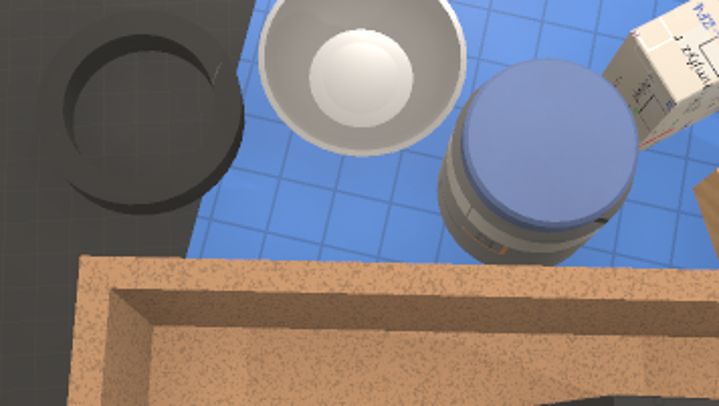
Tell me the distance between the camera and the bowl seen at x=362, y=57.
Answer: It's about 613 mm away.
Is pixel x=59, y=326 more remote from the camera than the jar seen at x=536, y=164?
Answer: Yep
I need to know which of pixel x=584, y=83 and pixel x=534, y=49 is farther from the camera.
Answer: Pixel x=534, y=49, by depth.
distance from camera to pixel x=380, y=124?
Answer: Around 604 mm.
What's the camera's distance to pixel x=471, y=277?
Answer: Somewhere near 470 mm.
